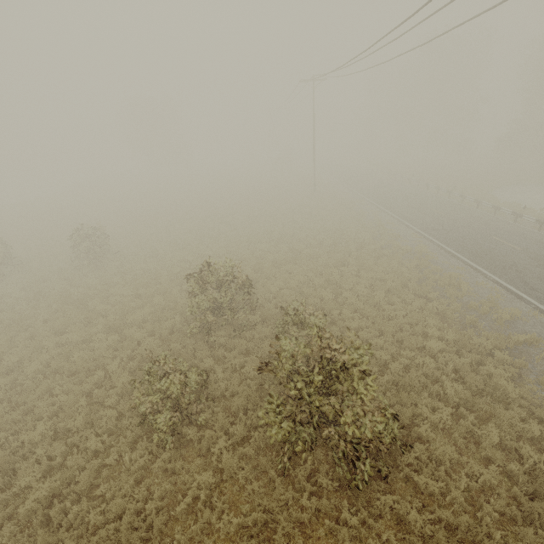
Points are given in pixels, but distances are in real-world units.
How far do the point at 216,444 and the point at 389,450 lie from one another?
468 centimetres

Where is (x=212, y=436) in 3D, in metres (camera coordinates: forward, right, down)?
(8.16, -1.80, 4.93)

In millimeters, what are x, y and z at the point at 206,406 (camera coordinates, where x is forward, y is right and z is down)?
(8617, -2087, 4268)

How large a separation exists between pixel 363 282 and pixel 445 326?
4318 mm

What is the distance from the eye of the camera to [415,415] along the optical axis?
323 inches

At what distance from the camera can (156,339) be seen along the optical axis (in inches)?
465

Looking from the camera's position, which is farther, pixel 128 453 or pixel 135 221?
pixel 135 221

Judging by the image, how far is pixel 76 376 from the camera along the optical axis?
34.0 ft

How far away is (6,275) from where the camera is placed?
18422 millimetres

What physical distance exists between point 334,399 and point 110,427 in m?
7.17

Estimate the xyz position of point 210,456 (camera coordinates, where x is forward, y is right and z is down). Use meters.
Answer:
(7.64, -1.73, 5.19)

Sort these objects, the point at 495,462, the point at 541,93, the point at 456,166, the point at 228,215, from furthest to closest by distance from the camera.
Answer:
the point at 456,166
the point at 541,93
the point at 228,215
the point at 495,462

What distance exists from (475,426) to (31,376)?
603 inches

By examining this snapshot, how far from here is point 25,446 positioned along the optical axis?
7766 mm

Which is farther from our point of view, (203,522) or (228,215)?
(228,215)

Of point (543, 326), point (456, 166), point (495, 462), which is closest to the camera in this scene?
point (495, 462)

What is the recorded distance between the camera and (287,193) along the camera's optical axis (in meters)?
34.6

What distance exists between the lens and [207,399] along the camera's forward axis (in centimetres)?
928

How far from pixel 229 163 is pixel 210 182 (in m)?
27.0
